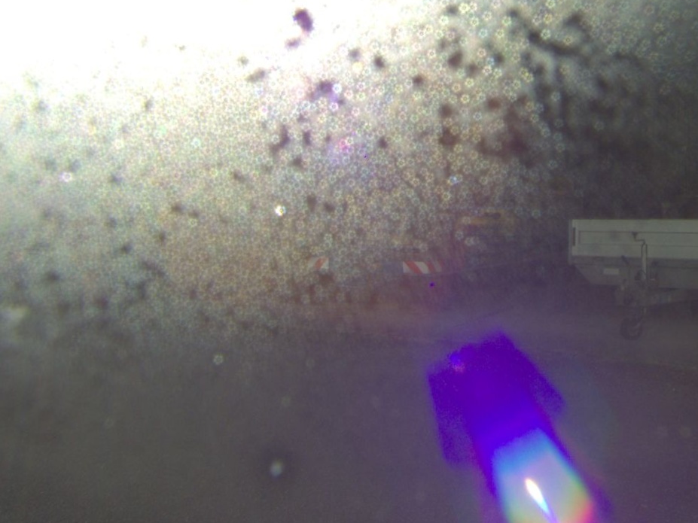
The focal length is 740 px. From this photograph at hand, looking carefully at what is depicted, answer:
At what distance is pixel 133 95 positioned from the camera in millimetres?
22922

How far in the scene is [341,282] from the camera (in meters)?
8.92

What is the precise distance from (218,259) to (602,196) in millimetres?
9661

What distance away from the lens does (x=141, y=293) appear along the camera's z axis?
11488 millimetres

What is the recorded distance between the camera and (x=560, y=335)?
761 cm

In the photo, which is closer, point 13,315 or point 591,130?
point 13,315

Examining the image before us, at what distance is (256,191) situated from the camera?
11584 millimetres

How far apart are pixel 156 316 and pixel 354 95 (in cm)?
1350

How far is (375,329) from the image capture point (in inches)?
320

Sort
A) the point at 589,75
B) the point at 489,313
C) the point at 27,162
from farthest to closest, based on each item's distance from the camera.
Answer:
the point at 27,162
the point at 589,75
the point at 489,313

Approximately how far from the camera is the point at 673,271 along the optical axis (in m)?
7.80

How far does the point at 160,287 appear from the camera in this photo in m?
11.3

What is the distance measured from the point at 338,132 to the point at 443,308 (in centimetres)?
319

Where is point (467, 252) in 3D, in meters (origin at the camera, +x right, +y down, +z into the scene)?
(1.62, -0.12, 9.95)

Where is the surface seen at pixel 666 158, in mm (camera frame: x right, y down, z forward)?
(8667, -2692, 19585)

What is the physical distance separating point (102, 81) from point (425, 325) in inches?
663

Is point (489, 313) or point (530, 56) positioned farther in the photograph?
point (530, 56)

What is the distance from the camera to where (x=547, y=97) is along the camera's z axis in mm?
20457

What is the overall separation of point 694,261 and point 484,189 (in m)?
6.01

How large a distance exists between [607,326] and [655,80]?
39.7 ft

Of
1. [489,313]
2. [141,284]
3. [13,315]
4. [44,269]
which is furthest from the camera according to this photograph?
[44,269]

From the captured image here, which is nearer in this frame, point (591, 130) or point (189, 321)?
point (189, 321)

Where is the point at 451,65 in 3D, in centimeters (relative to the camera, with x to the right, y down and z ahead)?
(253, -463, 1777)
